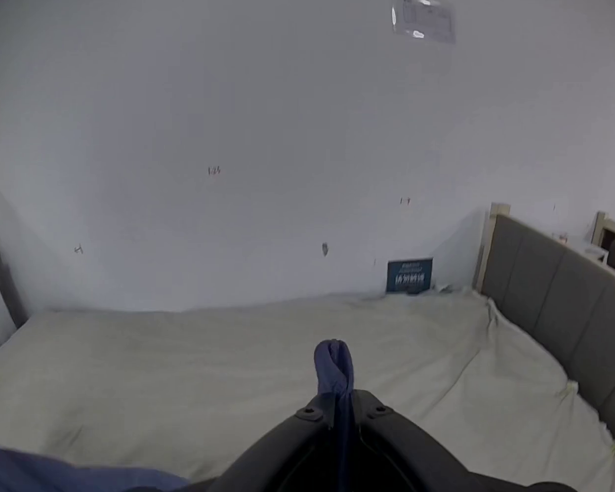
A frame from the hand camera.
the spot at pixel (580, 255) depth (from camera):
17.9 in.
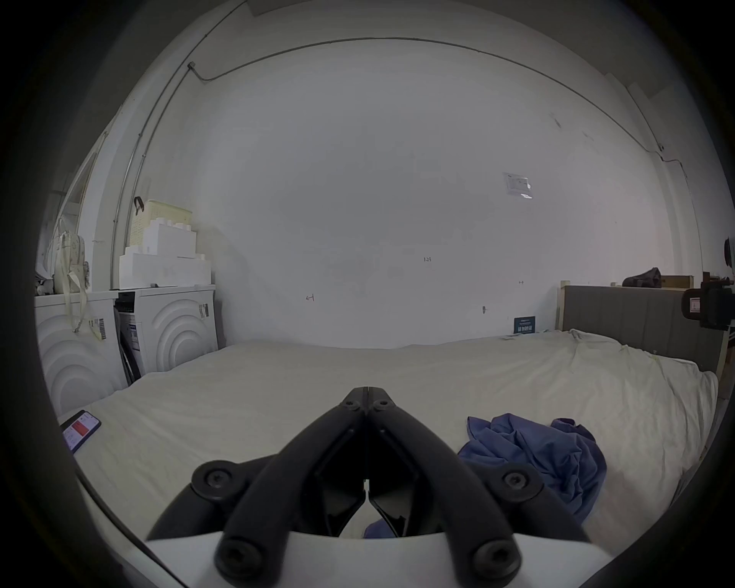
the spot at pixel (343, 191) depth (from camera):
44.2 in.
